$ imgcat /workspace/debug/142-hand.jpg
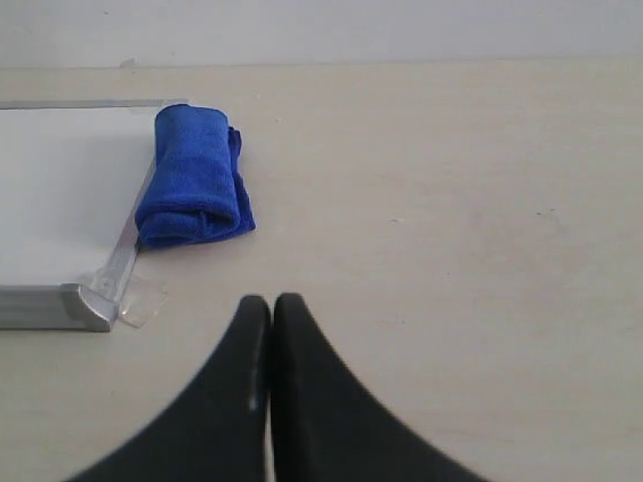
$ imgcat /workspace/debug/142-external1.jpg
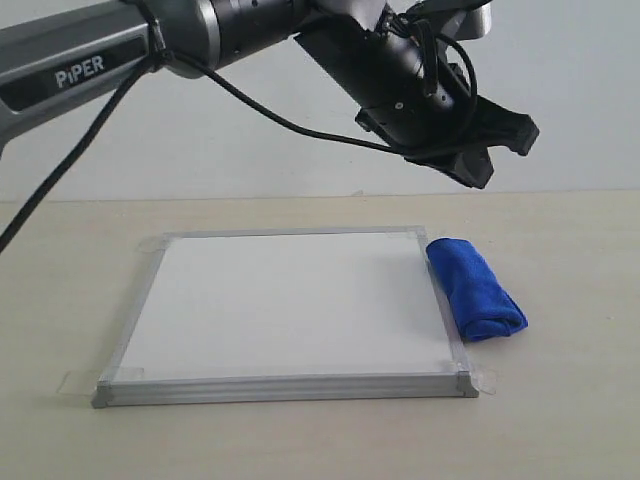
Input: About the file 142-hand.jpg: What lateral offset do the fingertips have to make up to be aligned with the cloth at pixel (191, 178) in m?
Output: Left by 0.057m
